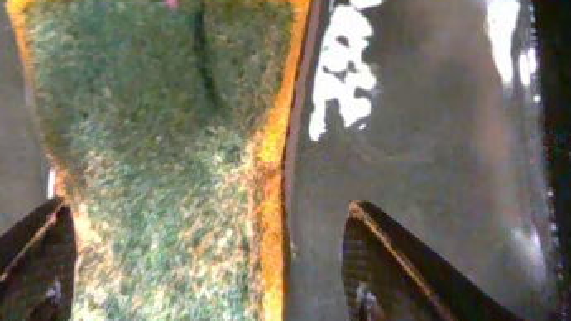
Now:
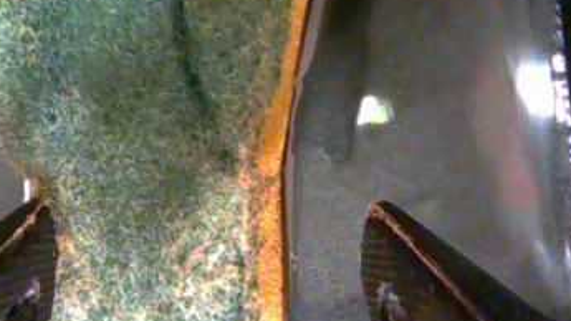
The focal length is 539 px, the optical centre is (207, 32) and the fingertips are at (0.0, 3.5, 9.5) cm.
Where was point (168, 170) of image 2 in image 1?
[186, 161]
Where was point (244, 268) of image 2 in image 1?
[249, 252]
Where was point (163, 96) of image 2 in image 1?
[183, 97]
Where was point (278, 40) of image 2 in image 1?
[282, 49]
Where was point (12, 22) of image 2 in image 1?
[56, 31]
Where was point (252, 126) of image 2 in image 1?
[257, 124]
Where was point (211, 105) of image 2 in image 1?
[223, 105]
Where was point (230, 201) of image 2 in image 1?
[238, 190]
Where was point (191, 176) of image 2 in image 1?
[204, 167]
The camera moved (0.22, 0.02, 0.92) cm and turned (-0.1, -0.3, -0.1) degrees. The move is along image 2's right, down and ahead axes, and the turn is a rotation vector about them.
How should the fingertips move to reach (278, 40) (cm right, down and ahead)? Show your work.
In image 1: (282, 49)
Lens distortion: small
With the camera's turn undone = (282, 49) rotated by (0.1, 0.3, 0.1) degrees = (285, 48)
Shift in y = 48 - 40 = 8 px, too small to triangulate
Depth by eye ~ 8.8 cm
Right of the camera = (x - centre x) * depth / focal length = (278 - 207) * 8.8 / 539 = 1.2 cm
Down from the camera = (y - centre y) * depth / focal length = (40 - 32) * 8.8 / 539 = 0.1 cm
Offset = (right, down, depth) - fingertips = (1.2, 0.1, 8.8) - (0.0, 3.5, 9.5) = (1.2, -3.4, -0.7) cm
Would the fingertips close on that exact spot? no
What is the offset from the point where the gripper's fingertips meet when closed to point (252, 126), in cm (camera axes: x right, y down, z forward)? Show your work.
In image 1: (257, 124)
Lens distortion: small
With the camera's turn undone = (257, 124) rotated by (0.1, 0.3, 0.1) degrees = (260, 123)
Shift in x = 260 - 252 = 8 px, too small to triangulate
Depth by eye ~ 9.2 cm
Right of the camera = (x - centre x) * depth / focal length = (252 - 207) * 9.2 / 539 = 0.8 cm
Down from the camera = (y - centre y) * depth / focal length = (126 - 32) * 9.2 / 539 = 1.6 cm
Offset = (right, down, depth) - fingertips = (0.8, 1.6, 9.2) - (0.0, 3.5, 9.5) = (0.8, -1.9, -0.3) cm
Would the fingertips close on that exact spot? no
